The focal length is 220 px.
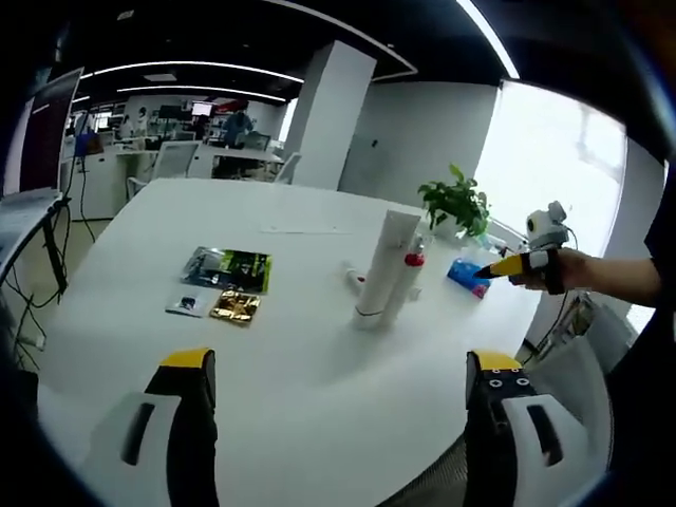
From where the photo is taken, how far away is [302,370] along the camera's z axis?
0.242 metres

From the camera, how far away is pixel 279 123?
524.8 centimetres

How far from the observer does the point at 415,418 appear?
207 mm

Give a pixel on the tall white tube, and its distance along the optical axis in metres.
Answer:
(381, 268), 0.291 metres

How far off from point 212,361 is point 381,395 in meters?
0.218

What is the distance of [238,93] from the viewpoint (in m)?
4.361

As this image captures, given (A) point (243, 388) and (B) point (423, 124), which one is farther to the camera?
(B) point (423, 124)

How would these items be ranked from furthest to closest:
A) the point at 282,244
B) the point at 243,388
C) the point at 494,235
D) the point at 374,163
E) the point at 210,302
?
the point at 374,163 → the point at 494,235 → the point at 282,244 → the point at 210,302 → the point at 243,388

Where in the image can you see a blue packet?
(465, 277)

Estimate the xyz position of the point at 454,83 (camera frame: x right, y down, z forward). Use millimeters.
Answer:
(1548, -2336, 2124)

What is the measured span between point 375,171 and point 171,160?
9.721ft

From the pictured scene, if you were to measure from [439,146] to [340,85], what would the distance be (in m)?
1.565

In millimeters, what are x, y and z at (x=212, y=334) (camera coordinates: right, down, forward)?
(-168, 105, 241)

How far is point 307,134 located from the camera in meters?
2.611

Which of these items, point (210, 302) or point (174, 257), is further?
point (174, 257)

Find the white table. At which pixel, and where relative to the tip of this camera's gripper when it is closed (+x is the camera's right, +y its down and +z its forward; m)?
[264,421], offset (-0.076, 0.119, 0.043)

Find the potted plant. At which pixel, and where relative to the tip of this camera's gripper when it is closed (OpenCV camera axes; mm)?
(456, 206), offset (541, -271, 815)

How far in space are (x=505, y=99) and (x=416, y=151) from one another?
152.5 centimetres

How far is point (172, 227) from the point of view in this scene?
0.427m

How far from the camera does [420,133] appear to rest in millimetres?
2705

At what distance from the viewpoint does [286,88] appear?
455.6 centimetres
